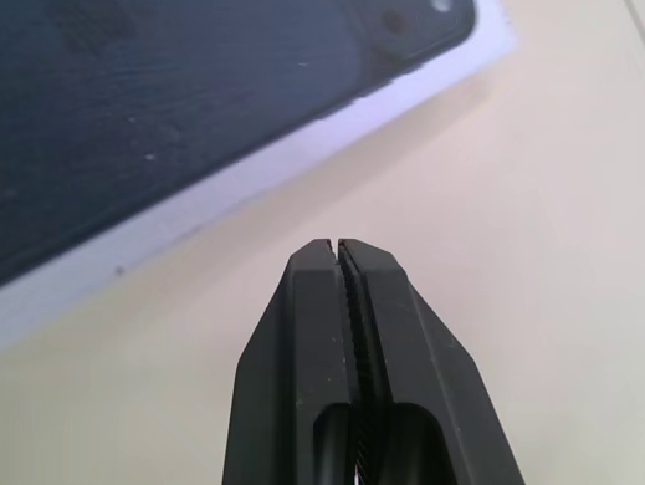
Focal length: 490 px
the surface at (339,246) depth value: 0.09 m
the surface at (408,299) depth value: 0.07 m
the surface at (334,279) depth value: 0.08 m
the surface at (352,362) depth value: 0.07 m
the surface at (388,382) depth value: 0.06 m
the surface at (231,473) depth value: 0.06 m
